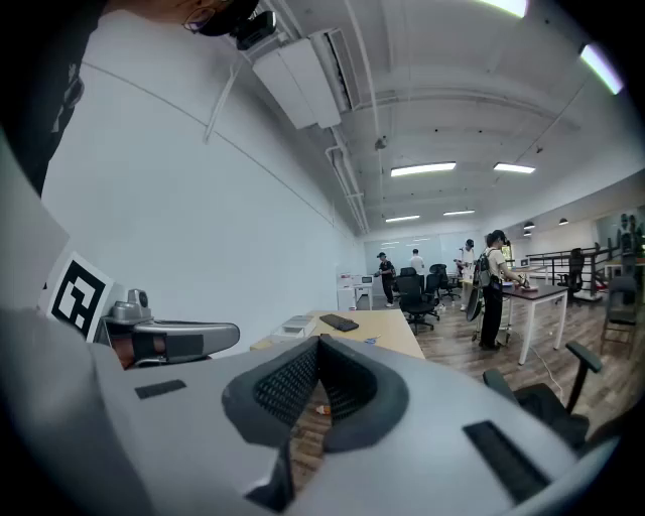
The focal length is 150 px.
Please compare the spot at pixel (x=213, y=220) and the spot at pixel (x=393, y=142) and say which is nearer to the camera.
The spot at pixel (x=213, y=220).
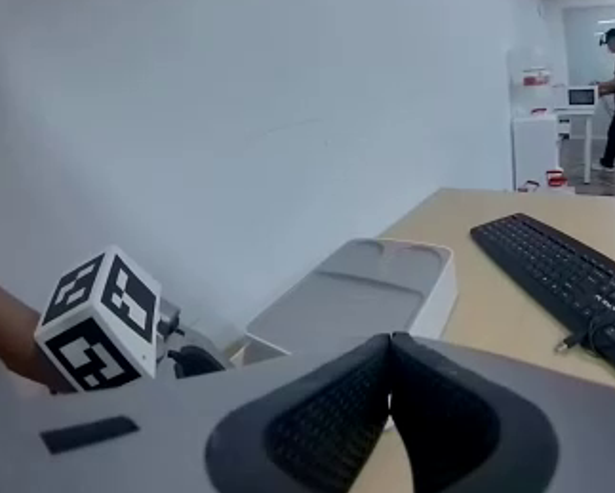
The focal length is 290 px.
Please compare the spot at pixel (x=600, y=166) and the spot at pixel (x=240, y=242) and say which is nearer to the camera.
The spot at pixel (x=240, y=242).
